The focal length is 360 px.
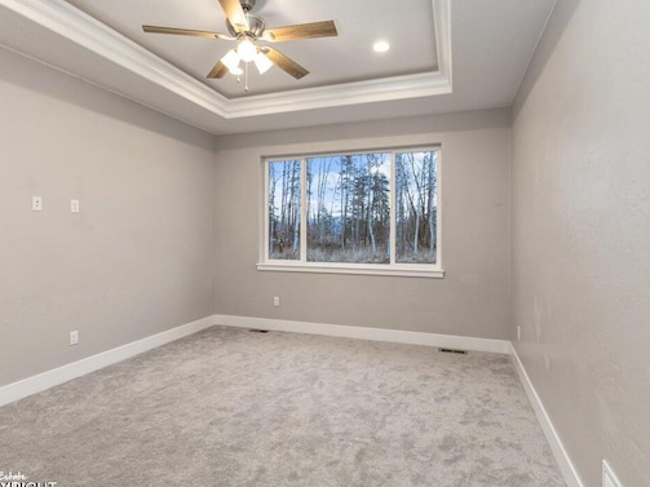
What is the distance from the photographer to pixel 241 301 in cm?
476

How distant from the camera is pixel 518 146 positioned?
125 inches

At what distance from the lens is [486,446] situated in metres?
2.11

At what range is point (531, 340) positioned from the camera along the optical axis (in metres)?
2.59

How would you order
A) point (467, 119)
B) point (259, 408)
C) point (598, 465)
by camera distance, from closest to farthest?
point (598, 465) → point (259, 408) → point (467, 119)

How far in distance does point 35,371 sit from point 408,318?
11.3ft

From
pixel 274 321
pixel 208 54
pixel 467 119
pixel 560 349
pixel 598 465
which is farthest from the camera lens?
pixel 274 321

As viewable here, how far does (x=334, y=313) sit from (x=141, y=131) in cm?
292

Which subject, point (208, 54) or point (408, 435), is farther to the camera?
point (208, 54)

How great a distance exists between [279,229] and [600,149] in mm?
3802

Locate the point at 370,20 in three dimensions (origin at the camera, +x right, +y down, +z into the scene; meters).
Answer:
(0.32, -1.60, 2.52)

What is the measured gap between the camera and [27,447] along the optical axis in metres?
2.12

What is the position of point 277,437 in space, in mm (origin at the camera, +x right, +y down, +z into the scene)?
(-293, 1187, 2218)

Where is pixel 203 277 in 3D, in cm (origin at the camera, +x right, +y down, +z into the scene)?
(-158, 43, 467)

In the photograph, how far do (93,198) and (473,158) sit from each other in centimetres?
375

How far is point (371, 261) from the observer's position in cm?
436

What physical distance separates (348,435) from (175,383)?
1593mm

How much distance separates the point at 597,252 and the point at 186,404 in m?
2.67

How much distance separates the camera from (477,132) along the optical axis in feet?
12.3

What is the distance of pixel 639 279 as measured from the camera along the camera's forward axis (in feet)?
3.64

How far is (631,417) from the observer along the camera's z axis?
3.83ft

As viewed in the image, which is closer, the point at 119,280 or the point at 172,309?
the point at 119,280

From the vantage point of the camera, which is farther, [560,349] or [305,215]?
[305,215]
